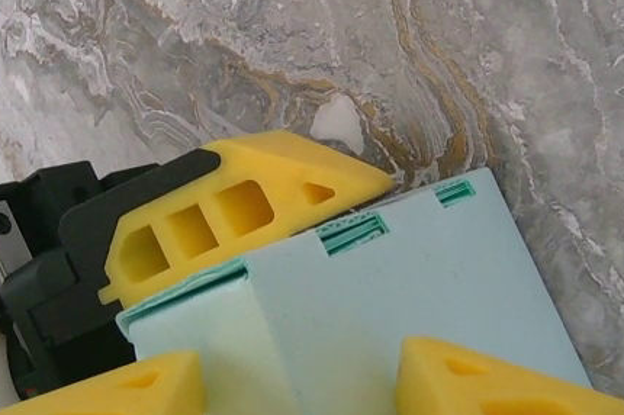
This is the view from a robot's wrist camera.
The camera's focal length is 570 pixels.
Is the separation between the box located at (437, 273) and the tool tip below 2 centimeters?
no
